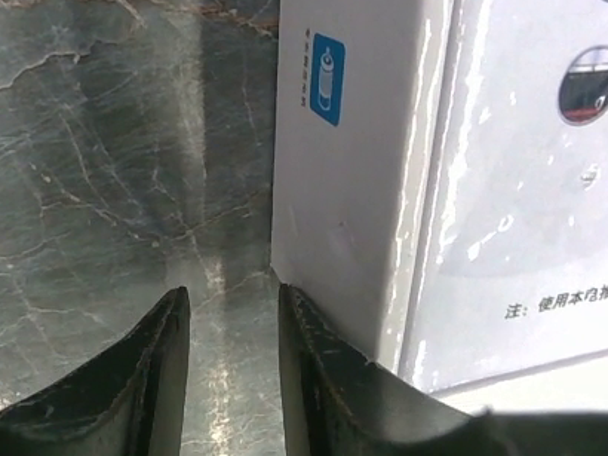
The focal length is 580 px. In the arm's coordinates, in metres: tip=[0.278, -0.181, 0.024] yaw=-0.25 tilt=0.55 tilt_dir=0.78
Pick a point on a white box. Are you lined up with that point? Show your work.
White box: at (490, 161)
Where the gripper would land: (217, 274)
Offset right in the image ≈ 0.036 m
Offset up in the image ≈ 0.046 m
Image right, in the arm's axes = (cos(yaw), sin(yaw)) = (cos(-0.25), sin(-0.25)) = (0.969, -0.247)
Image up, in the arm's axes = (-sin(yaw), cos(yaw)) = (0.247, 0.969)
Move = offset right * image right + offset up * image up = 0.036 * (0.969, -0.247) + 0.046 * (0.247, 0.969) = (0.046, 0.036) m
New position = tip + move = (0.278, -0.181) + (0.046, 0.036) = (0.324, -0.145) m
Length of the move = sqrt(0.046^2 + 0.036^2) = 0.058 m
Lined up (within 0.02 m)? 0.058 >= 0.02, so no
